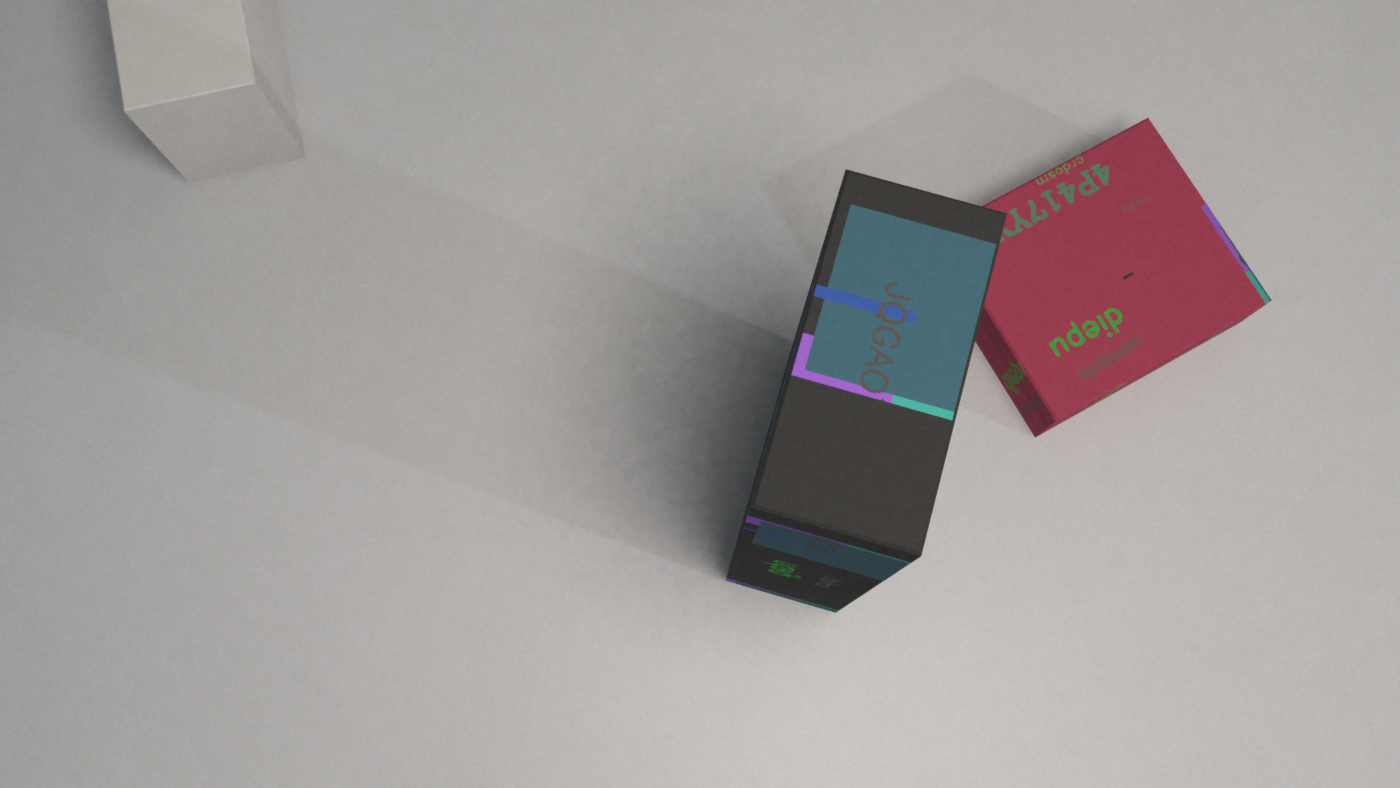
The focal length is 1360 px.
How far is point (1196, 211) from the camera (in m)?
0.473
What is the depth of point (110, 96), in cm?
50.8
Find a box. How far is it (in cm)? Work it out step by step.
Pixel: (1106, 277)
Edge pixels: (1041, 174), (1151, 371)
Size in pixels = sqrt((1151 - 1041)**2 + (371 - 174)**2) = 226 px
Physical size ~ 7.8 cm
Depth = focal length * physical size / size in pixels = 1360 * 7.8 / 226 = 46.9 cm
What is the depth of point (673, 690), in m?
0.461
